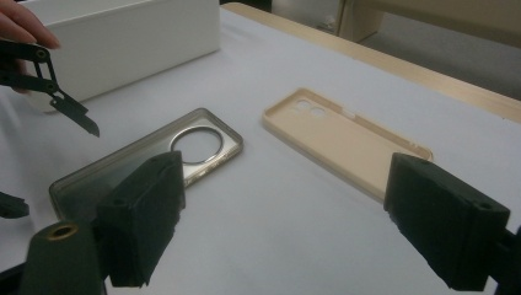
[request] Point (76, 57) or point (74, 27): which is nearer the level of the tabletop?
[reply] point (76, 57)
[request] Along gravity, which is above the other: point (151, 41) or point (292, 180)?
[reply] point (151, 41)
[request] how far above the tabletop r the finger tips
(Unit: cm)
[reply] 11.2
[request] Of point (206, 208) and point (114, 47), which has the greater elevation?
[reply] point (114, 47)
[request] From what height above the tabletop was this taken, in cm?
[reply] 19.7
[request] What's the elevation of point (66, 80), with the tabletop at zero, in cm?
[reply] 3.6
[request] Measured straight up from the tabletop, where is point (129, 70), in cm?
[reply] 2.3
